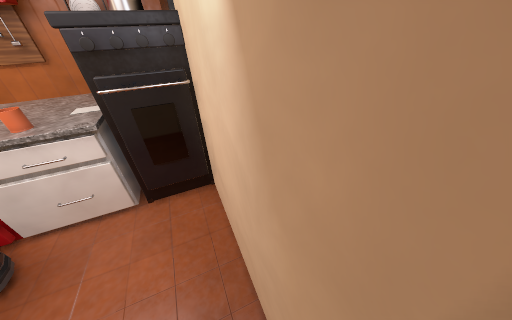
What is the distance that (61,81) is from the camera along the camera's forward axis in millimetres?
2401

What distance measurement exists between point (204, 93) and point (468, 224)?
112.9 centimetres

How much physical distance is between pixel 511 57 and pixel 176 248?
1.742 m

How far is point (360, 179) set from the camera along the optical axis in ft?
0.656

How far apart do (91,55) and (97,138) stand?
576 millimetres

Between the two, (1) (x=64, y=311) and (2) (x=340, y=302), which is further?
(1) (x=64, y=311)

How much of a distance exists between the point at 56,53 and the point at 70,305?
274.1cm

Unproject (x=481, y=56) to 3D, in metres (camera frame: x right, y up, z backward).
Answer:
(0.123, 0.056, -0.102)

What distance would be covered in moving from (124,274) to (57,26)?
1.597 metres

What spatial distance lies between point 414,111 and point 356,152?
65 mm

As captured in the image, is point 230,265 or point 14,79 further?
point 14,79

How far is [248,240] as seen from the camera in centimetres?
97.2

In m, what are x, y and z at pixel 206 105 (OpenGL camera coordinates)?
(-0.297, 0.327, -1.126)

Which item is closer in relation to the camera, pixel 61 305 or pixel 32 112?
pixel 61 305

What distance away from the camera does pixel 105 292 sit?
4.066ft

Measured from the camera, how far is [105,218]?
5.742 ft

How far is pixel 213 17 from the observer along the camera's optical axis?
539 mm

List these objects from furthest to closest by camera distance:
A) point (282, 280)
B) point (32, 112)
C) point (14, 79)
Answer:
point (14, 79)
point (32, 112)
point (282, 280)

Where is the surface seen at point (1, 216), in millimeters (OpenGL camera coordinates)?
(-1914, -425, -1413)

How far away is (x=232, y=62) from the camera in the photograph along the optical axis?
0.486 m

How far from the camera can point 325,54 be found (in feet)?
0.657

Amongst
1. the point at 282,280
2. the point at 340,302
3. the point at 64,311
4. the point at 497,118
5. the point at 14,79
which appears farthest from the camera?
the point at 14,79

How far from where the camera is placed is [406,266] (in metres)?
0.176
